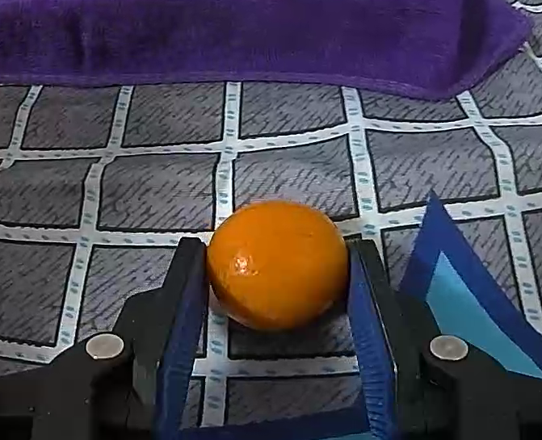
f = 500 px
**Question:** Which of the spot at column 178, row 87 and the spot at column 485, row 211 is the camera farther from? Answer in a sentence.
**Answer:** Depth comparison of the spot at column 178, row 87 and the spot at column 485, row 211: the farther is the spot at column 178, row 87.

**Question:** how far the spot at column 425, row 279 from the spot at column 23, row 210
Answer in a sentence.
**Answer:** The distance from the spot at column 425, row 279 to the spot at column 23, row 210 is 128 millimetres.

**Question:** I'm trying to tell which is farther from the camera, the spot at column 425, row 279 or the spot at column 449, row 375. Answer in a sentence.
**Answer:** Depth comparison of the spot at column 425, row 279 and the spot at column 449, row 375: the farther is the spot at column 425, row 279.

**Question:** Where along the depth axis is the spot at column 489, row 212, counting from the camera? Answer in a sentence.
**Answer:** The distance between the lens and the spot at column 489, row 212 is 135 millimetres.

